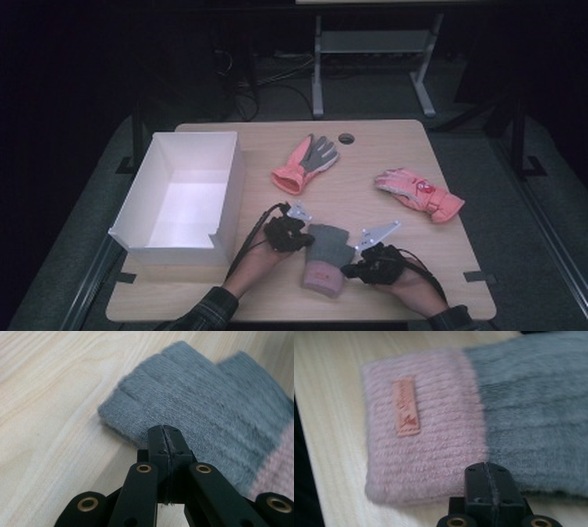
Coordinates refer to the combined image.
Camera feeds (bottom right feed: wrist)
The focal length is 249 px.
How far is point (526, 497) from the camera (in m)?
0.10
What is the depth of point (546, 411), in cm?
11.5
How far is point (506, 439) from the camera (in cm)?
11.2
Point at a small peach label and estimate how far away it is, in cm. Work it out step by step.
Location: (406, 406)
Opposite edges: (396, 407), (416, 405)
Span in the image = √((416 − 396)² + (407 − 405)²) = 20 px
Physical span ≈ 1.1 cm
Distance = focal length × physical span / span in the image = 249 × 1.1 / 20 = 13.7 cm
